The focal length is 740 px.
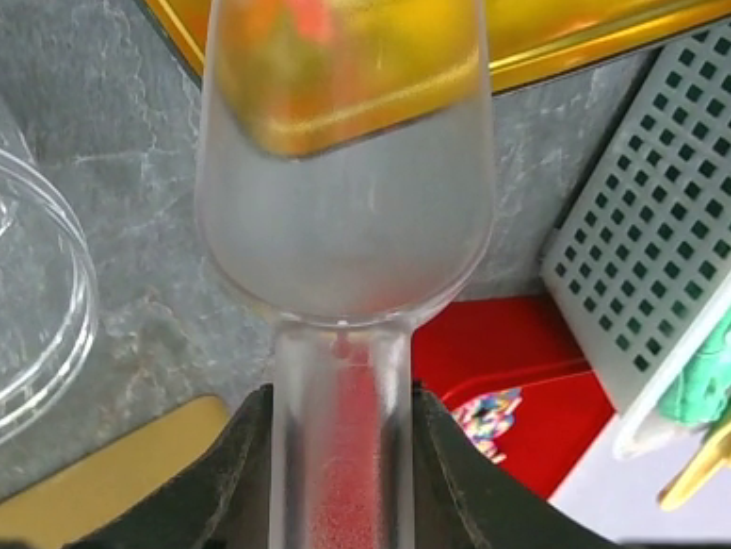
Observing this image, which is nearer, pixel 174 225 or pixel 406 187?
pixel 406 187

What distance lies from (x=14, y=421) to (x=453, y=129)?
0.204 meters

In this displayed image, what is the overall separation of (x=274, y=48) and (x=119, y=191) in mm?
107

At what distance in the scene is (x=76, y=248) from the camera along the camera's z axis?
23.2 centimetres

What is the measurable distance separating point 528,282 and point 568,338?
38 mm

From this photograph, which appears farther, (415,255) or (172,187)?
(172,187)

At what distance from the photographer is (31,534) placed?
27.3 centimetres

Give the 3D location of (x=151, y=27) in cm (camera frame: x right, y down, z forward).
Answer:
(-5.9, -6.7, 20.3)

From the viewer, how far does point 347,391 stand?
5.12 inches

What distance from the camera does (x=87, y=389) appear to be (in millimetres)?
273

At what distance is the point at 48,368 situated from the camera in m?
0.256

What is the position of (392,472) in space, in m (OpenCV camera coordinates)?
(0.005, 0.035, 0.129)

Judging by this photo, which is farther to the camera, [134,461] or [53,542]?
[134,461]

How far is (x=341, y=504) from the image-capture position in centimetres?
12.4

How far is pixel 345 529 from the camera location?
123 mm

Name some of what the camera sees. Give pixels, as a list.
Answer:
- clear plastic scoop (343, 170)

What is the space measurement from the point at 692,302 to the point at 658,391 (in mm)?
41

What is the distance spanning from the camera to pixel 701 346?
12.33 inches
